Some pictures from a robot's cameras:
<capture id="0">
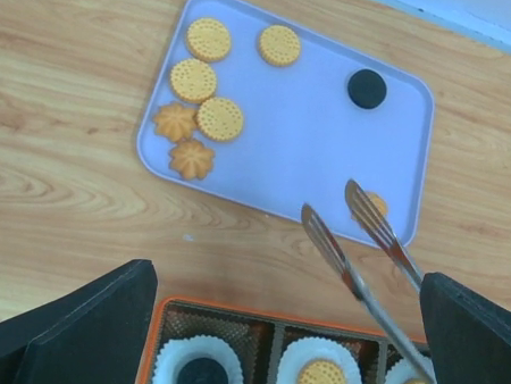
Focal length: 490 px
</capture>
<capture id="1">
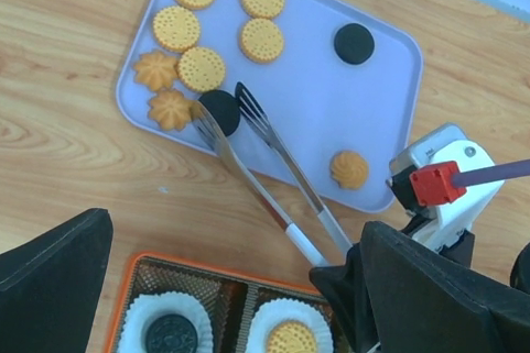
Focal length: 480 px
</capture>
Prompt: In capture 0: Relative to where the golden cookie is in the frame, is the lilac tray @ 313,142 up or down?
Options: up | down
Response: down

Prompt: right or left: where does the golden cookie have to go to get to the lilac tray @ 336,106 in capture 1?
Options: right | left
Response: right

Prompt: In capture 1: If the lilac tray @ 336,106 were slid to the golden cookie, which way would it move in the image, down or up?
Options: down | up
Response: up

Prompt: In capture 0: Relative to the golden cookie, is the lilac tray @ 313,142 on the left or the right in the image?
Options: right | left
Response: right

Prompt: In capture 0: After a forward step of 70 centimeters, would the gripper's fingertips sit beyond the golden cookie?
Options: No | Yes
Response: Yes

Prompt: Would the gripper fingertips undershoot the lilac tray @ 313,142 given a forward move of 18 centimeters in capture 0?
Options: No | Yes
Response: Yes

